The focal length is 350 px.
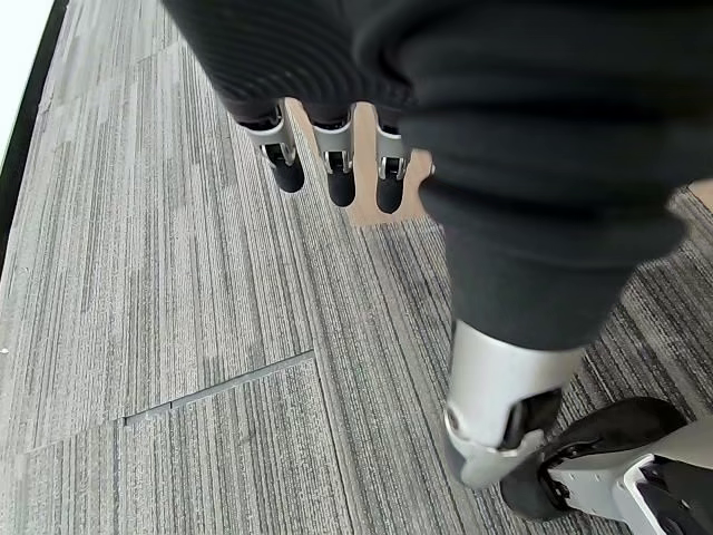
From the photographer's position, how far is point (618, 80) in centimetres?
4.2

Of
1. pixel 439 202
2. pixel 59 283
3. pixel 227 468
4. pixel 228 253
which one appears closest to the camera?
pixel 439 202

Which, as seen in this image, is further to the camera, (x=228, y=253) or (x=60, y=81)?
(x=60, y=81)

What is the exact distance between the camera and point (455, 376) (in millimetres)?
80

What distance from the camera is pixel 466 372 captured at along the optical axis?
0.074m

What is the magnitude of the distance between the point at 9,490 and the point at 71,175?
0.666 metres

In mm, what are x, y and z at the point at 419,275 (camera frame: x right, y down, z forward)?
(73, -15, 473)

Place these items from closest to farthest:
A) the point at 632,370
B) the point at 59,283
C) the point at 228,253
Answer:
the point at 632,370 → the point at 228,253 → the point at 59,283

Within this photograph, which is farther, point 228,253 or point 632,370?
point 228,253

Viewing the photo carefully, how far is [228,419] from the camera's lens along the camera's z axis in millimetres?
474

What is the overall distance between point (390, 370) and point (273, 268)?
0.815 feet

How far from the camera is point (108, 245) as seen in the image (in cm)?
68.8

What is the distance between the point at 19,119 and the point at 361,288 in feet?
3.794

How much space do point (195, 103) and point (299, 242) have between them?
19.72 inches

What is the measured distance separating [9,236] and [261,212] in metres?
0.680

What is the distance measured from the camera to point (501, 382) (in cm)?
6.7

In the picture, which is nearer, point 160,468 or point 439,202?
point 439,202

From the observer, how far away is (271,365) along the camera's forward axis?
48.7 centimetres

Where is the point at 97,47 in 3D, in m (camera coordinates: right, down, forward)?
(-0.815, -0.726, 1.053)

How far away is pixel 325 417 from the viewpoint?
438 mm

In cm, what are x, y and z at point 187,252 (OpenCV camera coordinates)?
(-31.4, -6.0, 61.7)

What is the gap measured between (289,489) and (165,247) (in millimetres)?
470

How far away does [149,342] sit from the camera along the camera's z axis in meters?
0.562
